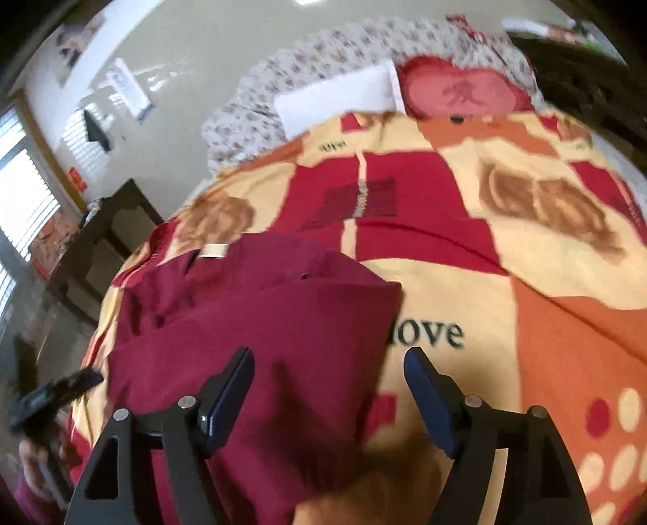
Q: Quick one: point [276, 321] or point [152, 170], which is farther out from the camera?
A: Point [152, 170]
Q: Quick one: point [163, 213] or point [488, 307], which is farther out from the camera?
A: Point [163, 213]
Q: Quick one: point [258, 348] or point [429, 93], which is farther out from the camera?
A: Point [429, 93]
